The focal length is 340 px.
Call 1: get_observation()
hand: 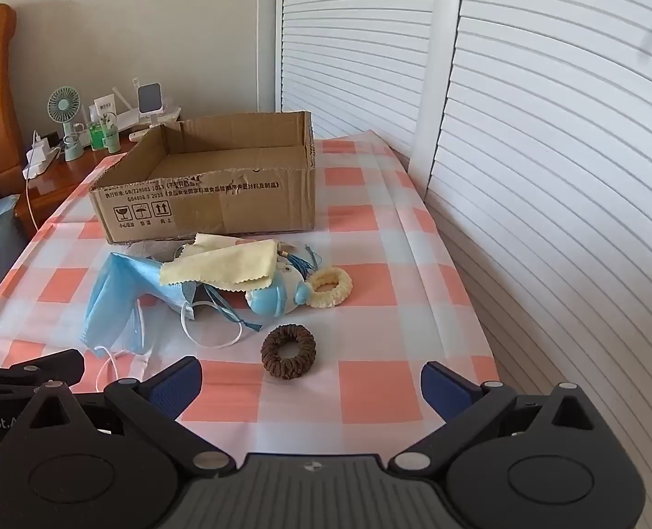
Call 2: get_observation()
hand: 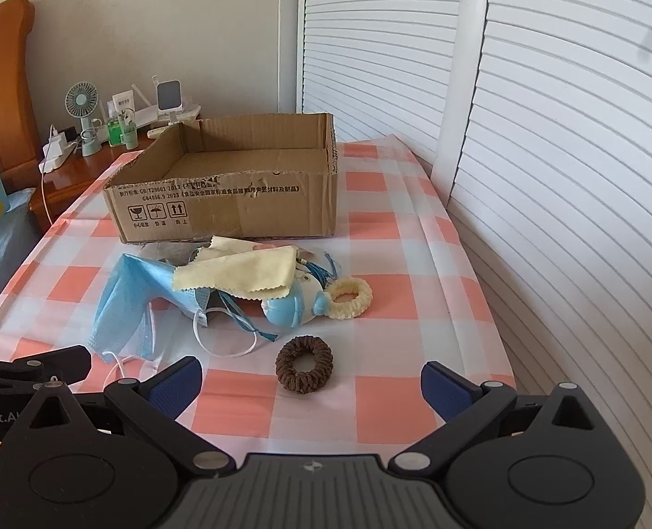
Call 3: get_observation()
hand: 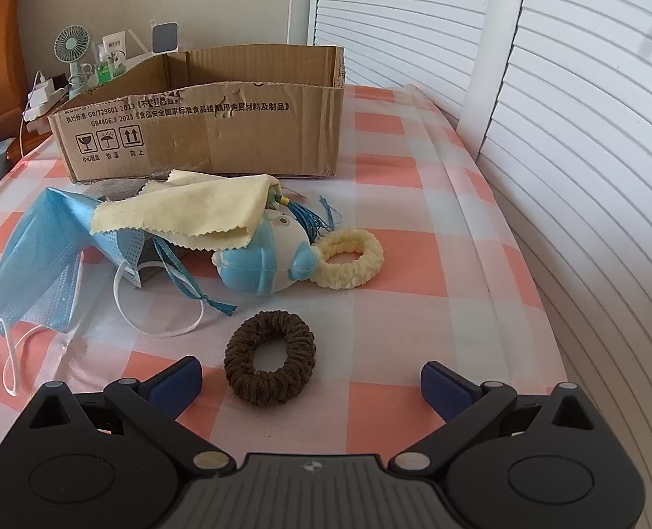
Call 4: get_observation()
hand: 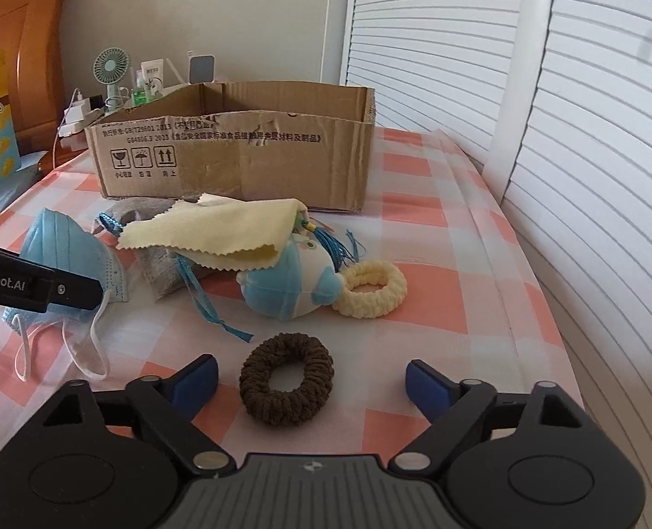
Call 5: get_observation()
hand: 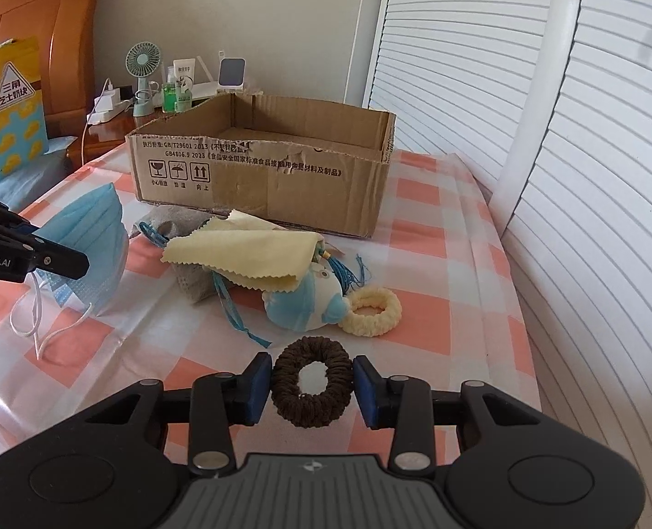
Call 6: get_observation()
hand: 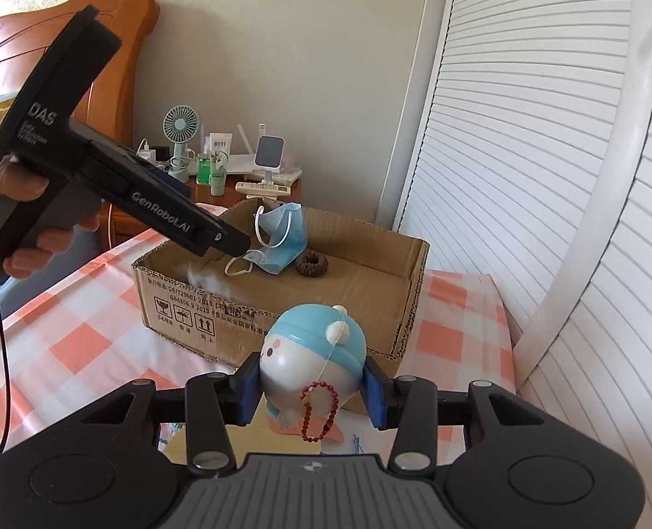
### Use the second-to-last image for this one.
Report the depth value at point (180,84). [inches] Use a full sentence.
Point (180,84) lies at roughly 26.9 inches from the camera.

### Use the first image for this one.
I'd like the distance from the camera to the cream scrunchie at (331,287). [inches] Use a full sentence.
The cream scrunchie at (331,287) lies at roughly 12.0 inches from the camera.

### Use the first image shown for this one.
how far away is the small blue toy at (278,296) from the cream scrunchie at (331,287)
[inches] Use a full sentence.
A straight line from the cream scrunchie at (331,287) to the small blue toy at (278,296) would be 2.5 inches long.

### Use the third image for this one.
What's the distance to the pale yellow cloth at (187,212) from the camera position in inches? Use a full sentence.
The depth of the pale yellow cloth at (187,212) is 5.9 inches.

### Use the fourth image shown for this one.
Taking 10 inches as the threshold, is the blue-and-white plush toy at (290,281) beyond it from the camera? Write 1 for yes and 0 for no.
0

